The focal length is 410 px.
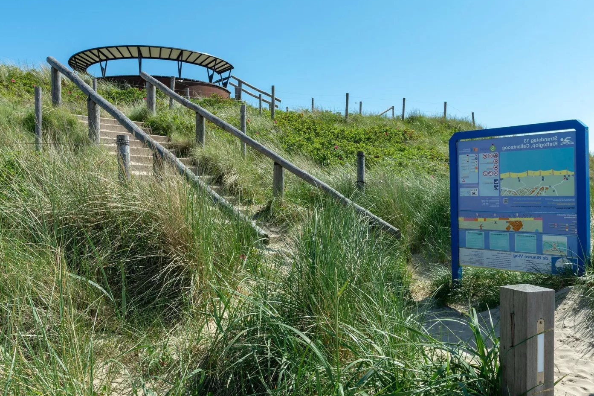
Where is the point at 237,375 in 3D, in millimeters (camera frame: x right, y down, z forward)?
(-358, 1066, 2453)

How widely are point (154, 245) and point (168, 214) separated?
288 millimetres

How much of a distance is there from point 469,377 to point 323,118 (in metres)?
17.4

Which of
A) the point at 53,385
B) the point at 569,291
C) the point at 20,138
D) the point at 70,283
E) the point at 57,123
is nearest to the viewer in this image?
the point at 53,385

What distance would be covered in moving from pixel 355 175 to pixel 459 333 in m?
4.36

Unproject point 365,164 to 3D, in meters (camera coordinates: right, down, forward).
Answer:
(1.79, -0.86, 10.72)

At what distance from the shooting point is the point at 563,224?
3964 millimetres

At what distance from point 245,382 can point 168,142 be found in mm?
7635

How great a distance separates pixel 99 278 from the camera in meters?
3.34

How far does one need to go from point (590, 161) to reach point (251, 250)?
22.0 metres

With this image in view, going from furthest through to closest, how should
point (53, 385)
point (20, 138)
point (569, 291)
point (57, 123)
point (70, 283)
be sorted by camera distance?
1. point (57, 123)
2. point (20, 138)
3. point (569, 291)
4. point (70, 283)
5. point (53, 385)

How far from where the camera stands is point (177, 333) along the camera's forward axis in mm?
2932

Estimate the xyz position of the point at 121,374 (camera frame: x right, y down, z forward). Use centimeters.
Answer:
(-108, 108, 252)

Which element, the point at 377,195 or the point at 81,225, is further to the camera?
the point at 377,195

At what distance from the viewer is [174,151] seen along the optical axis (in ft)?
28.7

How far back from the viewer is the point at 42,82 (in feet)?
49.5

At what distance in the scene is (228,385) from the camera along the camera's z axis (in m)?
2.32

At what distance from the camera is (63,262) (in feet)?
8.87

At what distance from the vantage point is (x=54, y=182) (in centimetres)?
374

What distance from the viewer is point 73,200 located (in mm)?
3693

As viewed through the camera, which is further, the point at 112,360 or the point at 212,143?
the point at 212,143

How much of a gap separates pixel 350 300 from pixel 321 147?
32.5ft

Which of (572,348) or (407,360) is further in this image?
(572,348)
